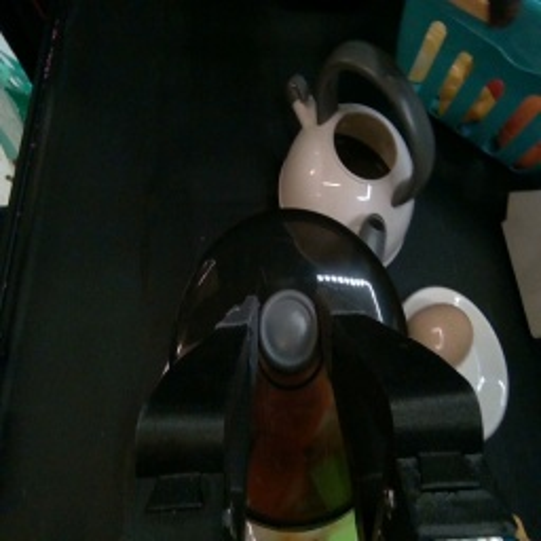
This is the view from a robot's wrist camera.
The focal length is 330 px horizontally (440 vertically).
- distant one of point (110, 406), point (174, 396): point (110, 406)
- point (199, 43) camera depth (cm): 43.2
- depth reading for the round white-and-tan dish @ (455, 339) (cm): 28.9
- lens-to-point (94, 427) distance (cm): 27.0
- point (252, 102) z-depth (cm): 40.8
- camera-to-point (487, 512) distance (cm): 6.3
